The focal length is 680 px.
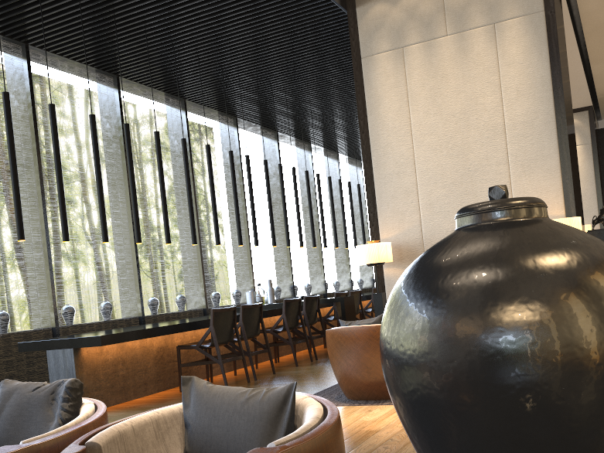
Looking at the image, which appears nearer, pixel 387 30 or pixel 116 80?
pixel 387 30

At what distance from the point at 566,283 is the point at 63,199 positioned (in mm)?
6126

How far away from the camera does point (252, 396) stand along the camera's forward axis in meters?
2.00

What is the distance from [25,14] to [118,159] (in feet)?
7.82

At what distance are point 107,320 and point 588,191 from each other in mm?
10997

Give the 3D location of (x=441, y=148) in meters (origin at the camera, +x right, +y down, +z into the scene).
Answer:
(1.46, -0.82, 7.34)

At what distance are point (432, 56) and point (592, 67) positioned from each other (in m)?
6.83

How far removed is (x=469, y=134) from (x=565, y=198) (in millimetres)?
1166

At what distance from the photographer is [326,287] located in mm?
14464

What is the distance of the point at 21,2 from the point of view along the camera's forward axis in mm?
6810

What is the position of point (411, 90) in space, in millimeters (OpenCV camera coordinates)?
(1164, -1447, 7508)

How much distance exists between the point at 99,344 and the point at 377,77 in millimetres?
4102

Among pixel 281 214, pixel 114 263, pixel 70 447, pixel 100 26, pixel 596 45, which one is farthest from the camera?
pixel 114 263

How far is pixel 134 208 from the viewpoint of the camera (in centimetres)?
720

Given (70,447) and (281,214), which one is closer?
(70,447)

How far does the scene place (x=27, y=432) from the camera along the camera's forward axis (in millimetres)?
2344

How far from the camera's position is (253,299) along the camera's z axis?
979cm

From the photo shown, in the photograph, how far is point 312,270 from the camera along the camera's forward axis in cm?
1438

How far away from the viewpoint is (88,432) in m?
2.10

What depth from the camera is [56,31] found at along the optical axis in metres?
7.58

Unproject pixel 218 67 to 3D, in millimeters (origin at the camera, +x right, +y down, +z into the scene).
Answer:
(-1099, -2075, 9245)

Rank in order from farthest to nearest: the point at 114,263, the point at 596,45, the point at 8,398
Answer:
the point at 114,263 > the point at 596,45 > the point at 8,398
